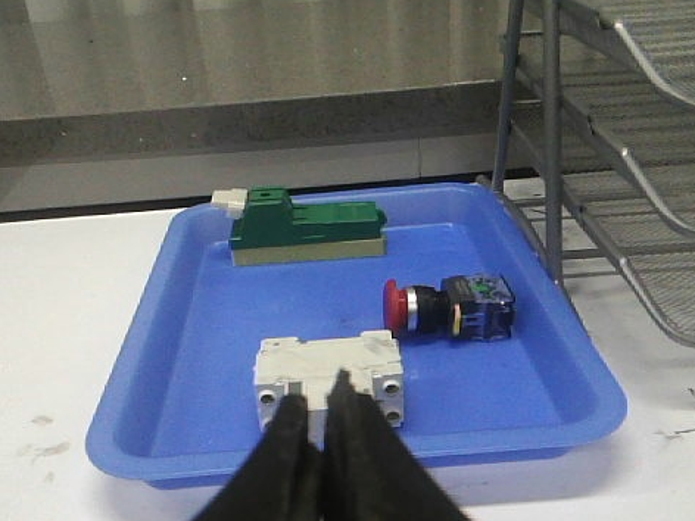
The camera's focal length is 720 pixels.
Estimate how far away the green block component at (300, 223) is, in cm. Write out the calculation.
True size ~ 11.5 cm
Endpoints: (233, 227), (385, 218)
Size in pixels = sqrt((385 - 233)**2 + (227 - 218)**2) = 152 px
Distance from the camera = focal length * true size / size in pixels = 720 * 11.5 / 152 = 54.5 cm
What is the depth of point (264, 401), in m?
0.369
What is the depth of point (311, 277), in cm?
53.5
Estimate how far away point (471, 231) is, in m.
0.566
